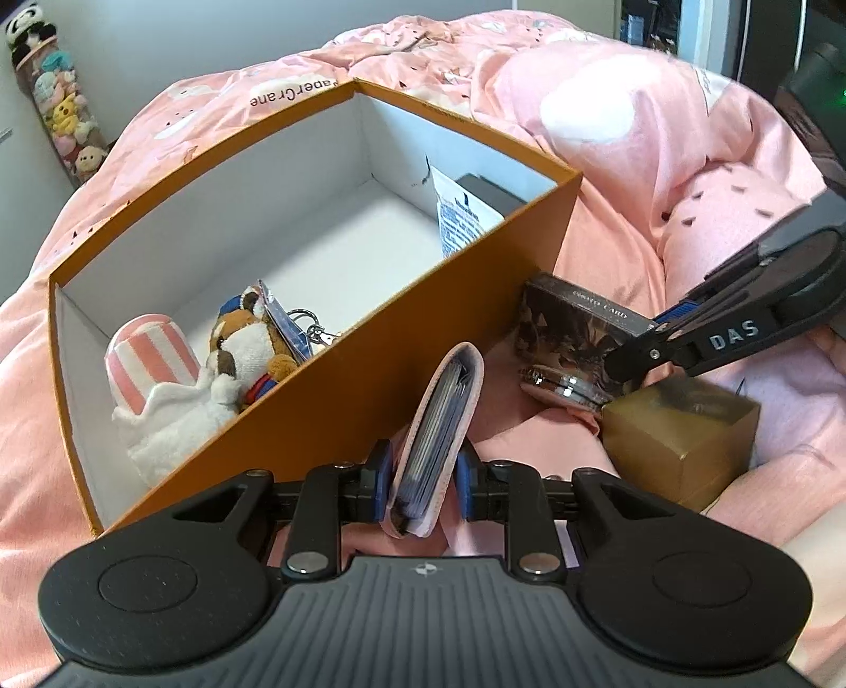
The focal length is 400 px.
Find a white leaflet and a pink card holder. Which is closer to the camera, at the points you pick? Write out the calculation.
White leaflet: at (460, 217), depth ≈ 20.9 cm
Pink card holder: at (439, 434), depth ≈ 14.2 cm
Depths: 14.2 < 20.9
Closer: pink card holder
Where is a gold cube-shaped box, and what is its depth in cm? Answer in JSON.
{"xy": [682, 445], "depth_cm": 13.6}
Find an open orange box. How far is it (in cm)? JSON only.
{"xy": [402, 339], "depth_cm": 16.9}
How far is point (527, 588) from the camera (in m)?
0.054
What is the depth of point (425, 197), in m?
0.325
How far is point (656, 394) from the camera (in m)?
0.171
